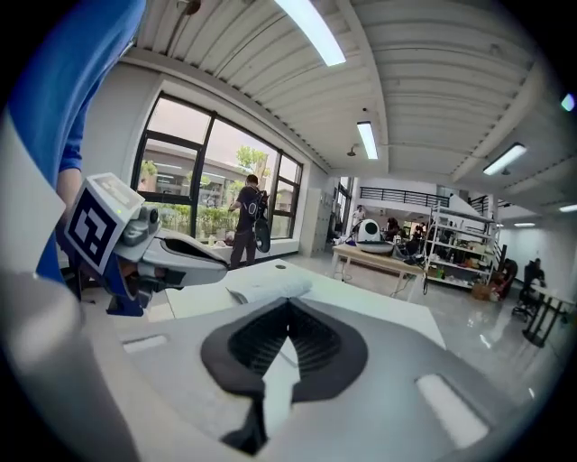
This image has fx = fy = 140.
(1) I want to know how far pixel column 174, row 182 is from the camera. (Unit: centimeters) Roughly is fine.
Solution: 152 cm
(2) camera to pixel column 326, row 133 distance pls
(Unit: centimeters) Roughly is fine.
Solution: 247 cm
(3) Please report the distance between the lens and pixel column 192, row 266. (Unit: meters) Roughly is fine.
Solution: 0.13 m
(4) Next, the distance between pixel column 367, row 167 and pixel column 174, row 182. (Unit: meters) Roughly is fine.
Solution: 4.38 m
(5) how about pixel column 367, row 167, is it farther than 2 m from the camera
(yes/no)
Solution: Yes
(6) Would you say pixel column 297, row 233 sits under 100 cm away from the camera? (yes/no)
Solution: No
